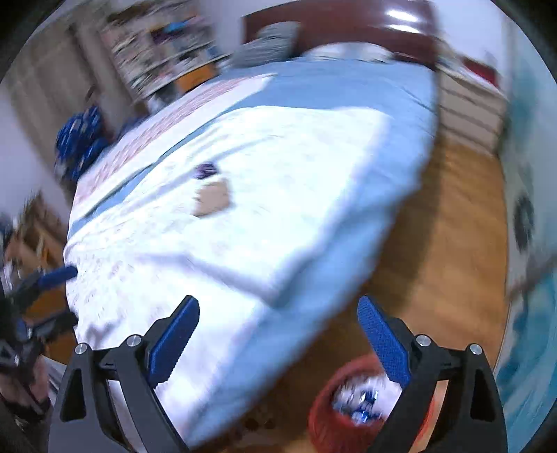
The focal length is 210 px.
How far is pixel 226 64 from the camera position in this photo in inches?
77.87

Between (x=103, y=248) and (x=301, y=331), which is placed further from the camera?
(x=103, y=248)

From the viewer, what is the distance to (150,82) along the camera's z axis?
1.573 metres

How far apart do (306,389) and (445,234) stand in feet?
2.750

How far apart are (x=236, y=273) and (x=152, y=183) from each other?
0.323 meters

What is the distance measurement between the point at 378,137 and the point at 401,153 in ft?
0.202

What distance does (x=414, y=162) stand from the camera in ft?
1.245

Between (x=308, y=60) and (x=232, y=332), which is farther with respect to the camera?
(x=308, y=60)

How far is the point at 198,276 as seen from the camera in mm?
245

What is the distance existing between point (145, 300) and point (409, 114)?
0.763 metres

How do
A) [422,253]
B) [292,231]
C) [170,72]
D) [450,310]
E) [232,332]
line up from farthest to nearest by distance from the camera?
[170,72] → [422,253] → [450,310] → [292,231] → [232,332]

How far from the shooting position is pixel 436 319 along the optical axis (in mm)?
569

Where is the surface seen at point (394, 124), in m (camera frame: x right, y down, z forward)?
(0.301, -0.291, 0.436)

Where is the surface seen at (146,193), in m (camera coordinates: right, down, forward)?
(-0.286, -0.094, 0.390)

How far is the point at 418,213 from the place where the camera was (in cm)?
82.8

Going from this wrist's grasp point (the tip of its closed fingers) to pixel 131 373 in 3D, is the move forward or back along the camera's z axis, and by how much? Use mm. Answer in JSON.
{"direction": "back", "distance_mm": 84}

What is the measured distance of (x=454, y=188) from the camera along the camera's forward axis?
0.855 metres

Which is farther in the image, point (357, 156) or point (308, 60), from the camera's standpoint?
point (308, 60)

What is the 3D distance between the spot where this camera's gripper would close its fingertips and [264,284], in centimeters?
10.1

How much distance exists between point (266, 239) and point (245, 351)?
0.437 feet

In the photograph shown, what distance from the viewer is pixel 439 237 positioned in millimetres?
737

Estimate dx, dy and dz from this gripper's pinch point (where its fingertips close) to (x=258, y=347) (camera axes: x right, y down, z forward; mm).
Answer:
(-23, 85, 82)

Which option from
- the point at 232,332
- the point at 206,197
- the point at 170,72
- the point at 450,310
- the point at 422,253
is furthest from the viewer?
the point at 170,72

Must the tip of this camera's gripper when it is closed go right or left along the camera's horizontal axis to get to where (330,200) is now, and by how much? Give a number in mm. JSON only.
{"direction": "right", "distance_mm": 69}

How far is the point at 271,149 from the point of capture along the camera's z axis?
15.03 inches

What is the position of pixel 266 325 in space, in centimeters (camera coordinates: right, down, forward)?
(-1.3, 10.0, 22.4)

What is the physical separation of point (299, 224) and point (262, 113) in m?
0.369
